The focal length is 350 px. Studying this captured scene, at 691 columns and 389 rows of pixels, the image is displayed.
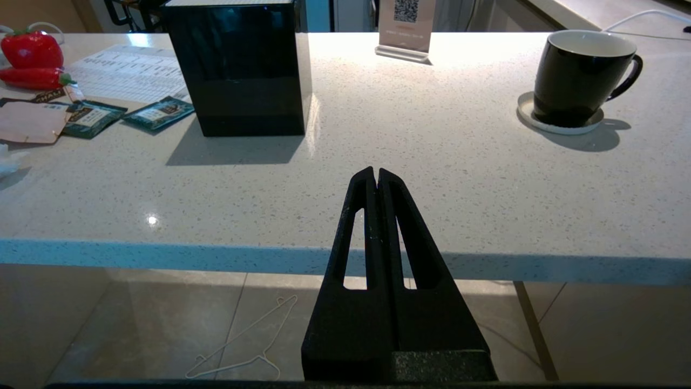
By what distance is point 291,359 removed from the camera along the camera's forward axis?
3.772 feet

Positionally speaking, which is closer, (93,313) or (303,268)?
(303,268)

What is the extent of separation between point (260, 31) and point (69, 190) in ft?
0.930

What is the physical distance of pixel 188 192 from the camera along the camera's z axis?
38.6cm

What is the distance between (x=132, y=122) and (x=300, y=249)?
347 mm

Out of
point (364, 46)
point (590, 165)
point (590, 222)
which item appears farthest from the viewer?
point (364, 46)

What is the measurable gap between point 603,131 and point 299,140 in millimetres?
397

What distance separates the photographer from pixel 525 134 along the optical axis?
447mm

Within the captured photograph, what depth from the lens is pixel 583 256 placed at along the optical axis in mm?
309

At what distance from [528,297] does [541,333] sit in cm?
13.4

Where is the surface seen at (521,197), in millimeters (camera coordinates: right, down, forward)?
(184, -1, 365)

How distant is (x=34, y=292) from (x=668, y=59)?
1.665m

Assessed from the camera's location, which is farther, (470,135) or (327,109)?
(327,109)

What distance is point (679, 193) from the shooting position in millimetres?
360

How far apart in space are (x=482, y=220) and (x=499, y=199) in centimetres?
3.8

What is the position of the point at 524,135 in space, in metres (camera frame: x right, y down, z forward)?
(0.230, -0.082, 0.445)

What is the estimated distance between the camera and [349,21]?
2057 mm

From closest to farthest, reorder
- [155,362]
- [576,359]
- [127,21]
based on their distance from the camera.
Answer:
1. [576,359]
2. [155,362]
3. [127,21]

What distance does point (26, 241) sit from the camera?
342 millimetres

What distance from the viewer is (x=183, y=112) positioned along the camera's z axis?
50.8 centimetres

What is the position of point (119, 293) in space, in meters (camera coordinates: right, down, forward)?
(-0.894, 0.370, 1.342)

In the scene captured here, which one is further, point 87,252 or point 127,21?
point 127,21

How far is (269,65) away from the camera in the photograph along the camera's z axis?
0.396m
